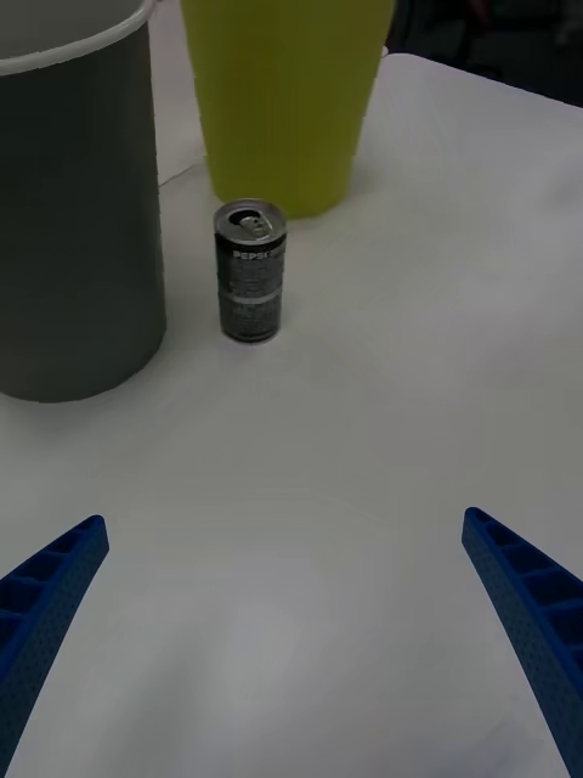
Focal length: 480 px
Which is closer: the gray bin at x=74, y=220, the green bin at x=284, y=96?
The gray bin is closer to the camera.
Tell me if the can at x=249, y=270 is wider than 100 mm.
No
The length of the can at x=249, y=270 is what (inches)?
Maybe 4.4 in.
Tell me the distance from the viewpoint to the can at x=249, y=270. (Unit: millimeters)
340 mm, roughly.
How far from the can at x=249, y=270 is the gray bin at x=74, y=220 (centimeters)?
Roughly 12.4 cm.
